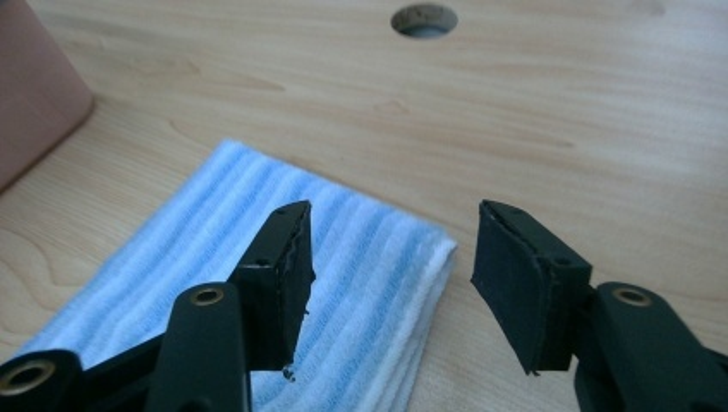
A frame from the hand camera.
### How far away does the spot at column 670, row 110 sit from the point where this was shot?
20.5 cm

### So is the spot at column 704, row 66 further from the camera than 10 cm, would you say? Write 1 for yes and 0 for no.
1

### So how far away from us is the spot at column 555, row 112 in this picture?
21.1 cm

### I want the depth gap: how far behind the spot at column 589, row 344 is the spot at column 86, row 60?
21.9 cm

### Work out how far the spot at column 689, row 205 is from the camera's viewpoint.
17.1 cm

